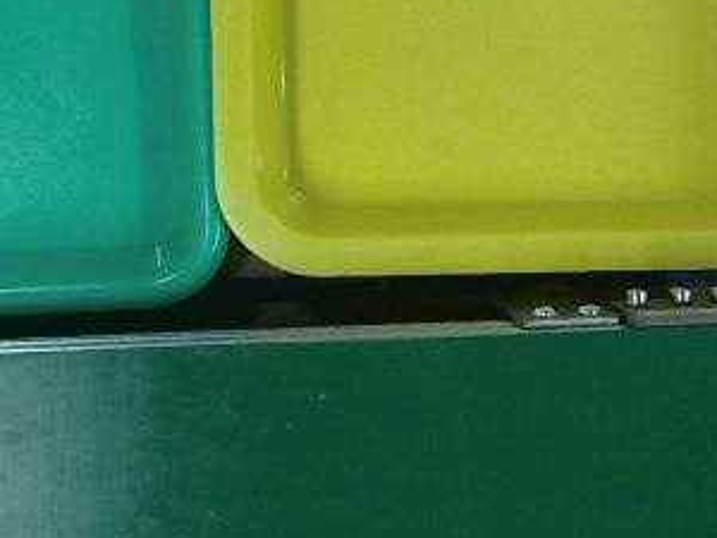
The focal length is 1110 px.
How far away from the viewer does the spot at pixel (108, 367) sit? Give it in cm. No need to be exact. approx. 36 cm
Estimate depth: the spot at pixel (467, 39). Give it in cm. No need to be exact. approx. 41 cm
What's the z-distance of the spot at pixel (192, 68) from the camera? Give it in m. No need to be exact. approx. 0.40 m
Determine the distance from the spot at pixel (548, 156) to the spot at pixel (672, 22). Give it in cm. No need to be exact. approx. 7 cm
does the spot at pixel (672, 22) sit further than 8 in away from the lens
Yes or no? yes
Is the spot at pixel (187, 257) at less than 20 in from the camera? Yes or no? yes
